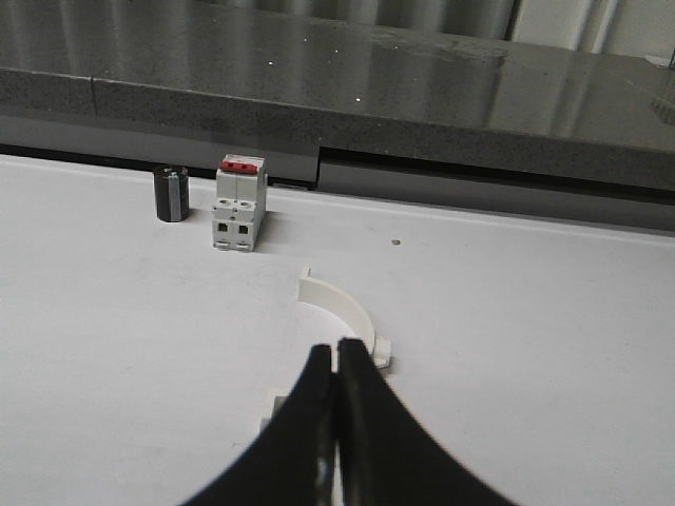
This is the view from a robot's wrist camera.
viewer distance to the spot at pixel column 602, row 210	56 centimeters
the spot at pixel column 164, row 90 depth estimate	52 centimeters
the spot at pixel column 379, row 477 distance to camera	7 centimeters
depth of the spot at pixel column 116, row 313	37 centimeters
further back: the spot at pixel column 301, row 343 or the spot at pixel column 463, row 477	the spot at pixel column 301, row 343
